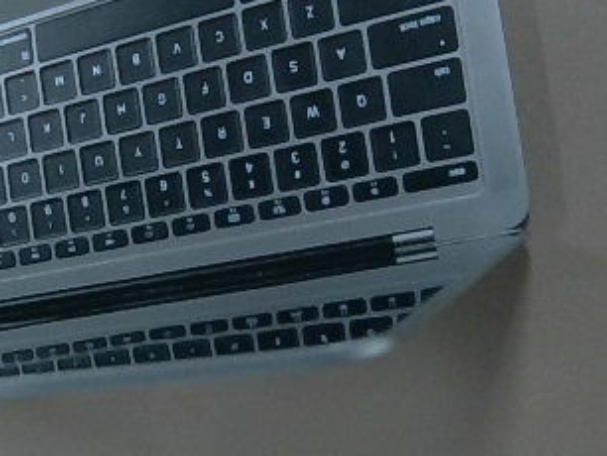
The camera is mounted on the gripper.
[INFO] nearest pick (the spot at [46, 435], the spot at [431, 246]): spot at [431, 246]
[INFO] the spot at [292, 411] distance from the spot at [46, 435] (m): 0.12
[INFO] depth at the spot at [292, 411] (m): 0.35
[INFO] the spot at [179, 102] z distance from camera (m): 0.36
[INFO] depth to the spot at [52, 171] (m): 0.38
